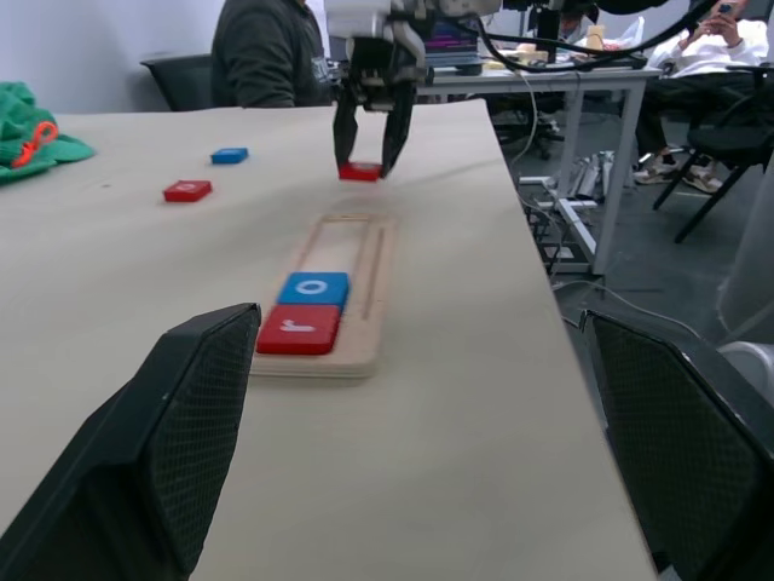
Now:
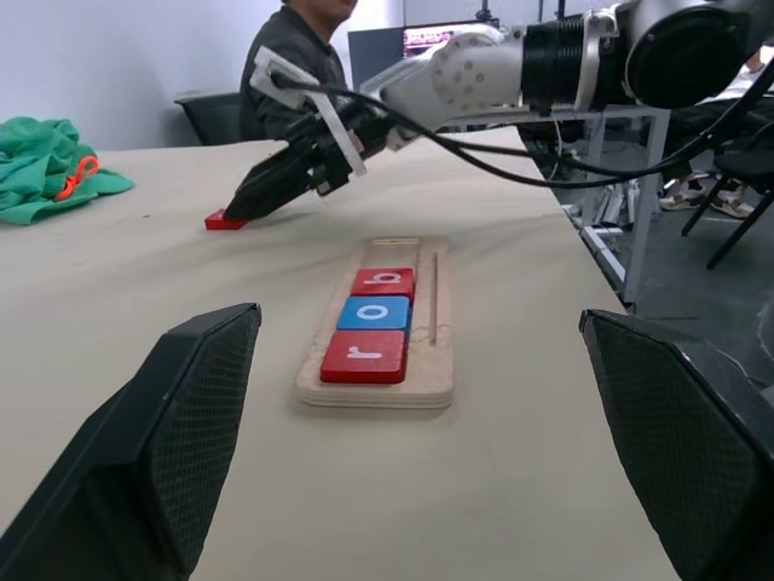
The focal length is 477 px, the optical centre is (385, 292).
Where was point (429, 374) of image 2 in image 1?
[356, 346]
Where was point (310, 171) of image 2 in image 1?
moved
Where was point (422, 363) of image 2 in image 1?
[351, 336]
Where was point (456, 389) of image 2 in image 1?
[381, 360]
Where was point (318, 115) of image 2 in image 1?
moved
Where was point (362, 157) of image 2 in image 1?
moved
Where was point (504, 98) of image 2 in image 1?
moved
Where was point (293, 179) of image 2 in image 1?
moved
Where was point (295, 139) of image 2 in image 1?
moved
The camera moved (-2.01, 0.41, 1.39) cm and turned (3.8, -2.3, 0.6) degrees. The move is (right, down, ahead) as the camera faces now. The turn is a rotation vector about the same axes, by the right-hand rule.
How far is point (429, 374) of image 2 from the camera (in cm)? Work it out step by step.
Same point in image 1: (356, 346)
Lens distortion: small
Without the rotation = (356, 346) rotated by (-3.8, 2.3, -0.6) degrees = (376, 378)
Disparity in x = 376 - 429 = -53 px
Pixels from centre = 376 - 385 = -9 px
Depth = (focal length * move right - pixels from centre * move ahead) / disparity = (477 * (-2.01) - (-9) * 1.39) / (-53) = (-958.77 - (-12.51)) / (-53) = -946.26 / (-53) = 17.9 cm
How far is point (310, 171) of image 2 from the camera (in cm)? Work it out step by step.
Same point in image 1: it moved, so can't triangulate
Estimated depth: about 35.4 cm
